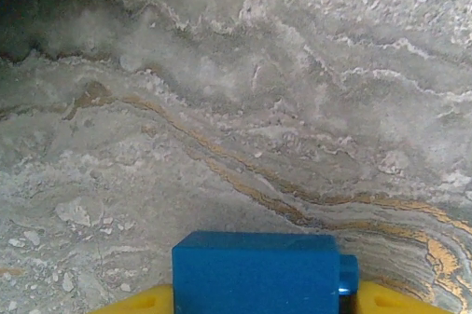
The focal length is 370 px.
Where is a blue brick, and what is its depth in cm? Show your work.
Pixel: (253, 304)
Edge pixels: (173, 304), (338, 310)
Apparent size = √((338 - 173)² + (310 - 304)²) = 165 px
Physical size ≈ 3.8 cm
Depth = focal length × physical size / apparent size = 370 × 3.8 / 165 = 8.5 cm
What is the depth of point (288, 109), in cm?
9.4
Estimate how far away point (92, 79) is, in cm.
10.1
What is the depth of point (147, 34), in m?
0.098
